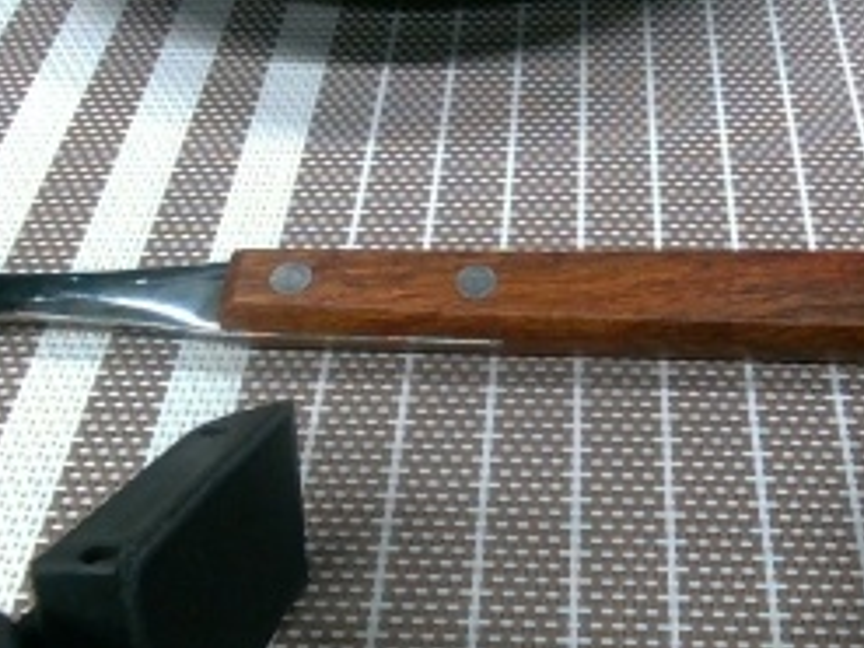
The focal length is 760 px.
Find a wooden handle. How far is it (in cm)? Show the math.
Pixel: (690, 302)
Edges: (561, 252), (561, 350)
Size in pixels = 350 − 252 = 98 px
Physical size ≈ 1.4 cm
Distance = focal length × physical size ÷ size in pixels = 760 × 1.4 ÷ 98 = 10.9 cm
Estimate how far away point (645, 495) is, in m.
0.105
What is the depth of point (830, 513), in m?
0.103
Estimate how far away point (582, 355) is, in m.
0.114
